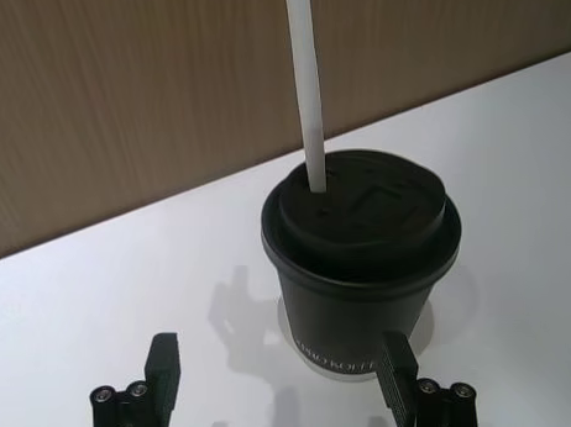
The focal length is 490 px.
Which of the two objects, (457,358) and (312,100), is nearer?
(312,100)

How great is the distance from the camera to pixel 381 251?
203 millimetres

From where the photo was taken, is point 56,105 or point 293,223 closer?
point 293,223

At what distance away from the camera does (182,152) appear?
0.382m

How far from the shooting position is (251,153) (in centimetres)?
42.1

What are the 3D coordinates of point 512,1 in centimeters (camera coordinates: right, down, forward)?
(21.4, -20.0, 48.2)

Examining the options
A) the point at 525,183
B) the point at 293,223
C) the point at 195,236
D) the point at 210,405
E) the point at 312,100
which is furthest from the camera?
the point at 525,183

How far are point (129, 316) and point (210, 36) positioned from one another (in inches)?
7.79

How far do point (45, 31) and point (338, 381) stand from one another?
0.264 meters

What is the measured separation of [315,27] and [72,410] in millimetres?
314

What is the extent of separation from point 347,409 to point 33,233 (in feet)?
0.841

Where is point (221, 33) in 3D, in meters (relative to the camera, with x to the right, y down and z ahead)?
(-0.044, -0.124, 0.344)

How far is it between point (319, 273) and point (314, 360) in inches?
3.37

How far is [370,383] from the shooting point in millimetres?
269

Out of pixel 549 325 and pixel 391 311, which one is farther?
pixel 549 325

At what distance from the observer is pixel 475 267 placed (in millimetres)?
333

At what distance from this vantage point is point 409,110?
497 mm

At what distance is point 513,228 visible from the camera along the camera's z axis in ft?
1.189

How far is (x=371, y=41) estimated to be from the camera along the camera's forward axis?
41.9 cm

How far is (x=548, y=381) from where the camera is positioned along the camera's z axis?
268 mm

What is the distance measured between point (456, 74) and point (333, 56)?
163 mm

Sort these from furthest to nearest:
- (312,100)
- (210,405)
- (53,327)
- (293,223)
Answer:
(53,327) > (210,405) > (293,223) > (312,100)

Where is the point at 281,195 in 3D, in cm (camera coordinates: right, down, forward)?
(-0.2, -0.8, 22.2)
